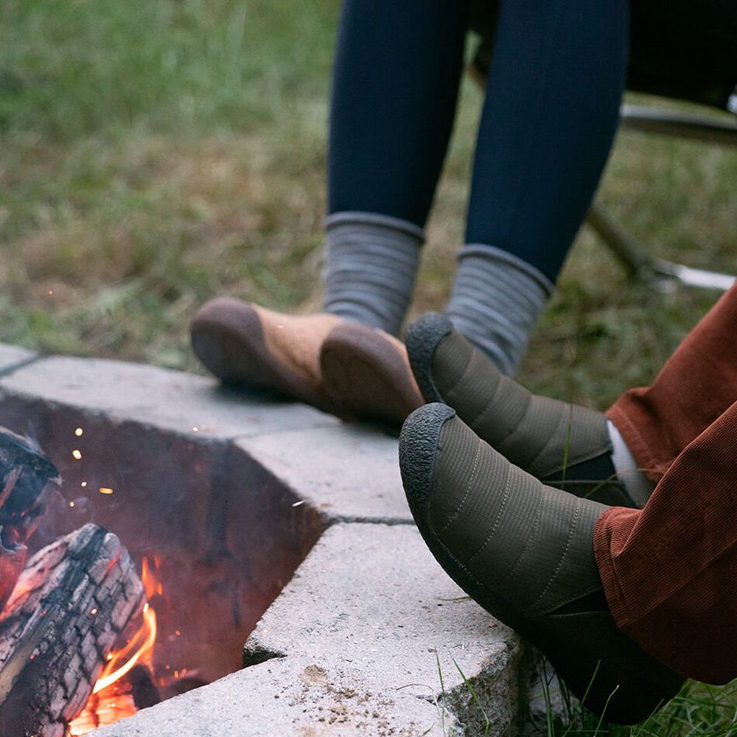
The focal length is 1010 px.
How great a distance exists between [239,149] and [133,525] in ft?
7.18

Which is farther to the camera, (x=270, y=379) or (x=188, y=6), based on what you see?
(x=188, y=6)

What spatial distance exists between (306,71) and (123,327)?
2.00 meters

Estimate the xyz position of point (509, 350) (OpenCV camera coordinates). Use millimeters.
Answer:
(189, -24, 1351)

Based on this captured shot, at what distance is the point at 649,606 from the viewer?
82 cm

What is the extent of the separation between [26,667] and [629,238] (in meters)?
1.80

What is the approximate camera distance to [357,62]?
4.67 ft

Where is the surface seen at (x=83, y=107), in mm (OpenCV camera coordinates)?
(-922, -846, 3268)

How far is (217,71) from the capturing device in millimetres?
3648

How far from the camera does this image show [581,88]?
1280mm

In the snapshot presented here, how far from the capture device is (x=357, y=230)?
56.3 inches

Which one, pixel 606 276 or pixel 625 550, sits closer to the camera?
pixel 625 550

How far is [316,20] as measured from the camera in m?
4.17

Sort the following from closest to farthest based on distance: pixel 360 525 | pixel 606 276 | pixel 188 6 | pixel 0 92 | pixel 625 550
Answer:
pixel 625 550 < pixel 360 525 < pixel 606 276 < pixel 0 92 < pixel 188 6

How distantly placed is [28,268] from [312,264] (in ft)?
2.23

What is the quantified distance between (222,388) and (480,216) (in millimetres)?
458

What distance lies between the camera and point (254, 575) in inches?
47.3

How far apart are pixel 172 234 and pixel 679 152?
66.2 inches

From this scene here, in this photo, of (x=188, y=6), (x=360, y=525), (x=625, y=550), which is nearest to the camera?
(x=625, y=550)

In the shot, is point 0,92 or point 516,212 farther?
point 0,92

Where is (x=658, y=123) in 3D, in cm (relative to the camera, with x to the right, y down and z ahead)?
(54, -46, 189)

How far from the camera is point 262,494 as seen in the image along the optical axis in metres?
1.22

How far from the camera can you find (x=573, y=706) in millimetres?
1016
